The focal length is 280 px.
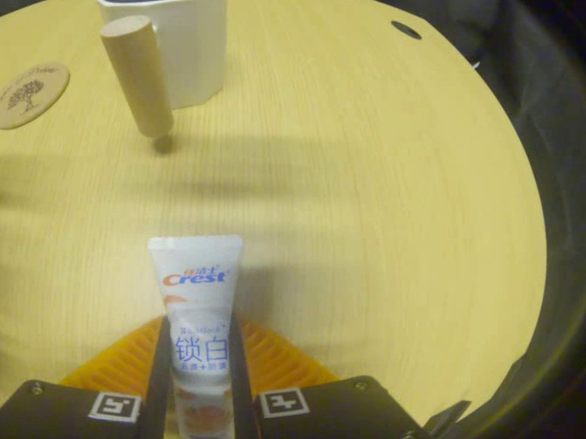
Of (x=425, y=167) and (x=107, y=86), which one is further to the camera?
(x=425, y=167)

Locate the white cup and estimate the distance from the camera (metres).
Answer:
(172, 33), 0.103 metres

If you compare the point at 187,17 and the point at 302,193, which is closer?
the point at 187,17

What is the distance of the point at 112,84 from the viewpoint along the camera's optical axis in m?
0.160

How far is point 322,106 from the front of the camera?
19.9 centimetres

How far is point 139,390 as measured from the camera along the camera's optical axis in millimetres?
67

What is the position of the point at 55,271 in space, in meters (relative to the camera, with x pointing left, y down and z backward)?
(0.136, 0.038, -0.115)

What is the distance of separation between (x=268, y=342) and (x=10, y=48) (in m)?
0.451

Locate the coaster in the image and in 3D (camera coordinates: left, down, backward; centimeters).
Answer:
[29,95], at (21.4, -12.8, -13.1)

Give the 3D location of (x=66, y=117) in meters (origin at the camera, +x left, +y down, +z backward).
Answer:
(0.163, -0.091, -0.141)

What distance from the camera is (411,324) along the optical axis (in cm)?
17.2

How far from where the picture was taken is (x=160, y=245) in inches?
4.48

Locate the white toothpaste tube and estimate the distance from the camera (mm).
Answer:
(197, 298), 118 mm

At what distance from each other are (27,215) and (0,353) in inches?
4.77

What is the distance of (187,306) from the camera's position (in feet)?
0.381

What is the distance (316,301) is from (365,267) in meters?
0.040

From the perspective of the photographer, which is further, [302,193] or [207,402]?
[302,193]

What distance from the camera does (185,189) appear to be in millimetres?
153

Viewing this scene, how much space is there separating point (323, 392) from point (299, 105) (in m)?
0.199

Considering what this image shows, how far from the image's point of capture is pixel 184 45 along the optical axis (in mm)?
117
